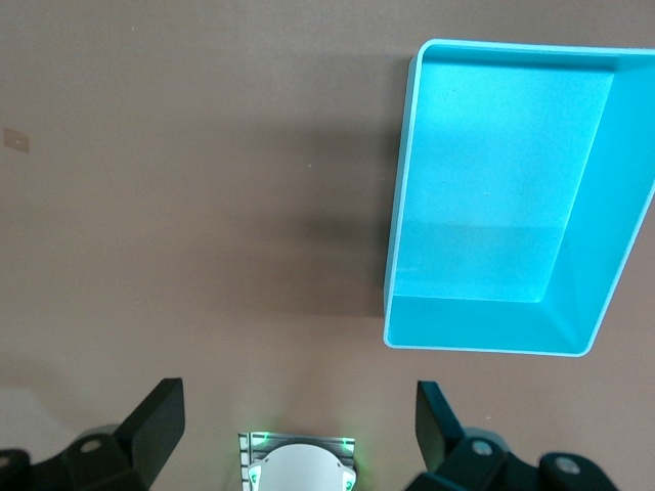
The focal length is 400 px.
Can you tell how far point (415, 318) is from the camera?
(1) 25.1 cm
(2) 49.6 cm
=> 2
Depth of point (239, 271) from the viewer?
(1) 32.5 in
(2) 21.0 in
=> 2
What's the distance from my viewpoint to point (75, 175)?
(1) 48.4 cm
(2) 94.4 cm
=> 1
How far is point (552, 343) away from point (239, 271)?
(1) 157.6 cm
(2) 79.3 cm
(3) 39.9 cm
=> 3
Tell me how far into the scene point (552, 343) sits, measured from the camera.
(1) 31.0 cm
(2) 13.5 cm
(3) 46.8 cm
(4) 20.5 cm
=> 3
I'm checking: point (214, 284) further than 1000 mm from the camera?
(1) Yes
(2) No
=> 2
